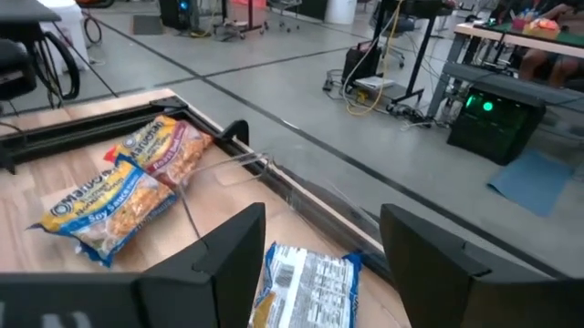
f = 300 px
Give the pixel coordinates of a blue packet. Answer: (306, 282)
